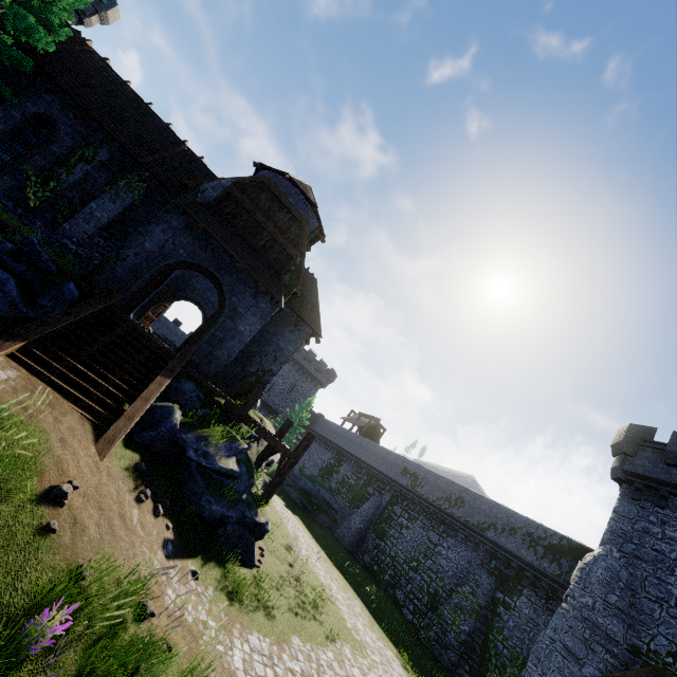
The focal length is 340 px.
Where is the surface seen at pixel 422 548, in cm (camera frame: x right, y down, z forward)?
(688, 1717, 2769)

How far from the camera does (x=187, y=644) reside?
6730mm

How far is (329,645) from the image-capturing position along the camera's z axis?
36.8 ft

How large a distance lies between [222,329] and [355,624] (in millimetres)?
14334

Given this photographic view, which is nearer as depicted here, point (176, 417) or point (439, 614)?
point (176, 417)

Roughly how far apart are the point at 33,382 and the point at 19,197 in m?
12.3

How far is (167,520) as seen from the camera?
8891 mm

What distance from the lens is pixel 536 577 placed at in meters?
20.8

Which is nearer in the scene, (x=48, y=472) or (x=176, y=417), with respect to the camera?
(x=48, y=472)

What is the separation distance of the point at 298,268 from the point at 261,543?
13.0 meters

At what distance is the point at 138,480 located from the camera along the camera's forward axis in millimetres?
8211

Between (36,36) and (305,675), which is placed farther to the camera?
(36,36)

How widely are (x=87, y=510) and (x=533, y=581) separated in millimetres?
25221

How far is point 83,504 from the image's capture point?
20.1 feet

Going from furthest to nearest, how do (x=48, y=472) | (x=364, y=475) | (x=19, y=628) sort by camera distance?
1. (x=364, y=475)
2. (x=48, y=472)
3. (x=19, y=628)

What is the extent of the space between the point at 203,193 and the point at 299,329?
28.3 feet

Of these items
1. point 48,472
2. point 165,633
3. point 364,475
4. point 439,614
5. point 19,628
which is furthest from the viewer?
point 364,475

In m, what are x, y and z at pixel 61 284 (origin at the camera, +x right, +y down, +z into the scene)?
(-8.02, -1.58, 9.81)

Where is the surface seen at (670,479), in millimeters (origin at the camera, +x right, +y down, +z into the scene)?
(16486, 7020, 16828)

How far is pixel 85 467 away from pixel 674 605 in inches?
882

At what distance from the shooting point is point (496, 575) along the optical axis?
888 inches

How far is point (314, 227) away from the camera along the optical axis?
21.9 m

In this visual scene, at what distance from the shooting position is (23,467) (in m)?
5.48
